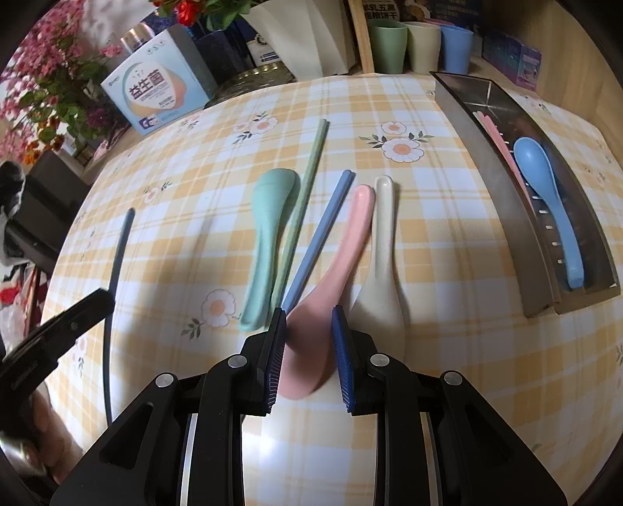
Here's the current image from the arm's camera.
Which of the green spoon at column 269, row 234 or the cream spoon at column 384, row 273 is the shorter distance from the camera?
The cream spoon.
Range to the spot at pixel column 254, row 169 (cm)?
22.8 cm.
distance camera the steel tray at column 491, row 183
(Unit: cm)
14.4 cm.
Is the spot at pixel column 155, row 118 nearer to the point the photo was taken from than the spot at pixel column 327, row 359? Write 1 for yes and 0 for no.
0
